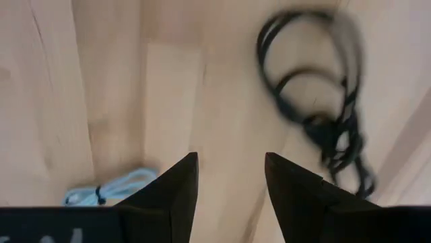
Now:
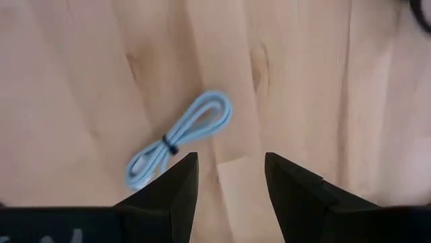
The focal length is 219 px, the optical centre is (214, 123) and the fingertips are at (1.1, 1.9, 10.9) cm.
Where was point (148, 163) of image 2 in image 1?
[80, 202]
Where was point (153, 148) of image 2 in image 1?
[87, 193]
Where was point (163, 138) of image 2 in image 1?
[97, 190]
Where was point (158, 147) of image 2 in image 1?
[91, 194]
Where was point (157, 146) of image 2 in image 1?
[91, 193]
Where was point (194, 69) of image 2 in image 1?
[139, 148]
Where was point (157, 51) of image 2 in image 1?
[112, 128]
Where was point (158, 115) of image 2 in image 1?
[102, 168]
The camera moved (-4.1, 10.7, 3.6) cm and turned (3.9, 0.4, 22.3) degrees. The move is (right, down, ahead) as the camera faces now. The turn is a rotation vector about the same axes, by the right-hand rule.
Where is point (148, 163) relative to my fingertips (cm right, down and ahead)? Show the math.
Same point in image 1: (80, 202)
Lens distortion: small
Without the rotation = (80, 202) rotated by (-3.9, -0.4, -22.3) degrees = (118, 267)
Parallax in y = 267 − 163 = 104 px
Pixels from centre = 267 − 123 = 144 px
Depth = (focal length × move down − pixels from centre × move ahead) / parallax = (219 × 10.7 − 144 × 3.6) / 104 = (2343.3 − 518.4) / 104 = 1824.9 / 104 = 17.5 cm
Right of the camera = (x − centre x) × depth / focal length = (148 − 214) × 17.5 / 219 = -5.3 cm
Down from the camera = (y − centre y) × depth / focal length = (163 − 123) × 17.5 / 219 = 3.2 cm
Offset = (right, down, depth) − fingertips = (-5.3, 3.2, 17.5) − (1.1, 1.9, 10.9) = (-6.4, 1.3, 6.6) cm
Between the fingers? no
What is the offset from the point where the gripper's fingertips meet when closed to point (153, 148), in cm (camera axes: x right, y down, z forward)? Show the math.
Same point in image 1: (87, 193)
Lens distortion: small
Without the rotation = (87, 193) rotated by (-3.9, -0.4, -22.3) degrees = (121, 255)
Parallax in y = 255 − 148 = 107 px
Pixels from centre = 255 − 123 = 132 px
Depth = (focal length × move down − pixels from centre × move ahead) / parallax = (219 × 10.7 − 132 × 3.6) / 107 = (2343.3 − 475.2) / 107 = 1868.1 / 107 = 17.5 cm
Right of the camera = (x − centre x) × depth / focal length = (153 − 214) × 17.5 / 219 = -4.9 cm
Down from the camera = (y − centre y) × depth / focal length = (148 − 123) × 17.5 / 219 = 2.0 cm
Offset = (right, down, depth) − fingertips = (-4.9, 2.0, 17.5) − (1.1, 1.9, 10.9) = (-6.0, 0.1, 6.6) cm
Between the fingers? no
